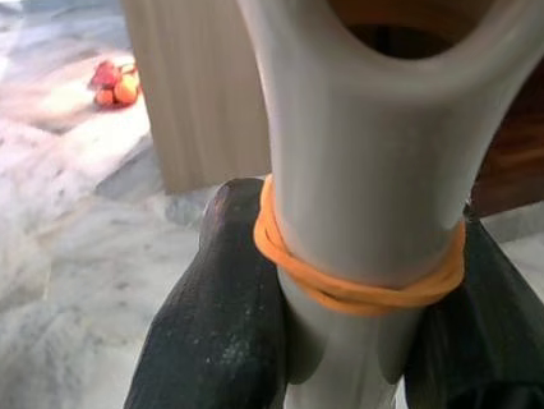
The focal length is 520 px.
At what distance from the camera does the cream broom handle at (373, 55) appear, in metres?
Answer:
Roughly 0.063 m.
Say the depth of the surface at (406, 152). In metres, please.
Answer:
Roughly 0.066 m.
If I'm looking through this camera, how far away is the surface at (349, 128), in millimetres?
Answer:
Roughly 66 mm.
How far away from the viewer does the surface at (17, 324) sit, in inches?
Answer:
Roughly 43.5 in.
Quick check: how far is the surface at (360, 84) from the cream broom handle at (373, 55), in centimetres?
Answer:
Roughly 0.4 cm.
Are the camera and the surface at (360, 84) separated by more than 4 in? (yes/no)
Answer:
No.
